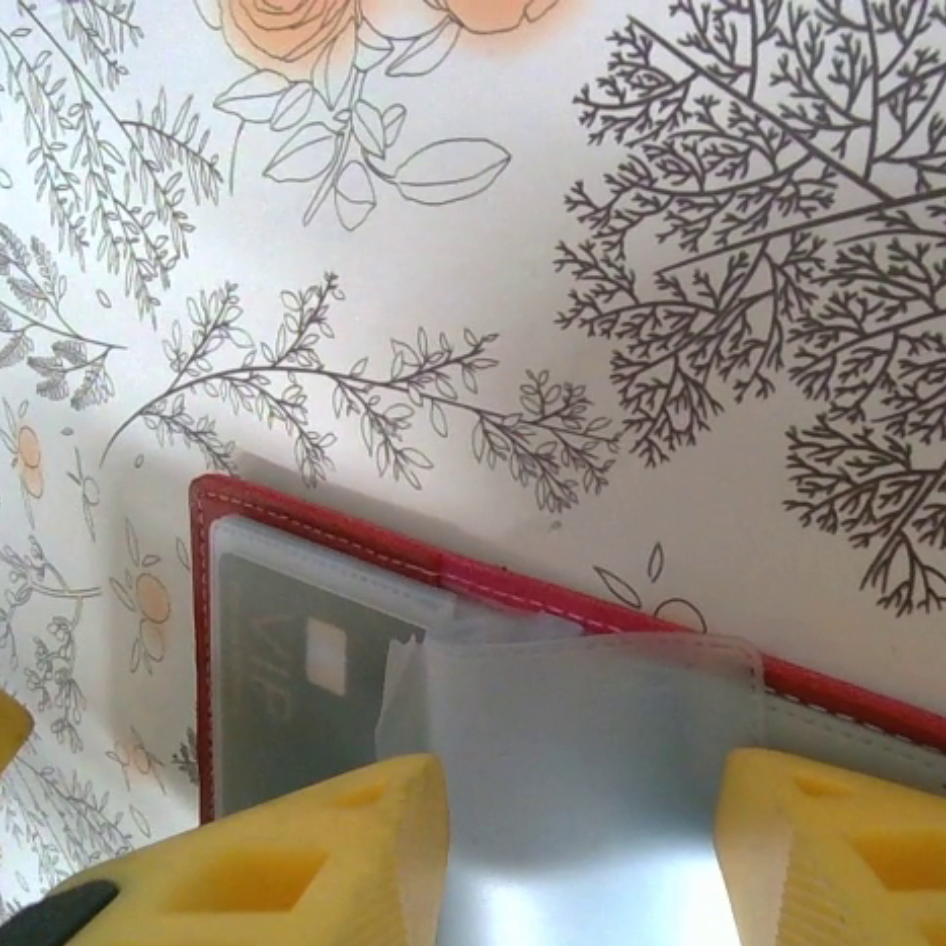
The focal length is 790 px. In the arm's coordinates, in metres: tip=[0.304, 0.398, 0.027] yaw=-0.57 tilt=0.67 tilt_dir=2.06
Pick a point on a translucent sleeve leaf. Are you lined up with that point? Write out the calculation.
Translucent sleeve leaf: pixel (580, 750)
Where the gripper would land, going straight down: (609, 774)
Offset right in the image ≈ -0.004 m
Offset up in the image ≈ 0.002 m
Image right, in the arm's axes = (cos(yaw), sin(yaw)) = (cos(-0.57), sin(-0.57)) = (0.842, -0.540)
Image up, in the arm's axes = (-sin(yaw), cos(yaw)) = (0.540, 0.842)
Move = offset right × image right + offset up × image up = -0.004 × (0.842, -0.540) + 0.002 × (0.540, 0.842) = (-0.002, 0.004) m
New position = tip + move = (0.304, 0.398) + (-0.002, 0.004) = (0.302, 0.402) m
Length of the move = √((-0.002)² + 0.004²) = 0.004 m
Lined up (within 0.02 m)? 0.004 < 0.02, so yes
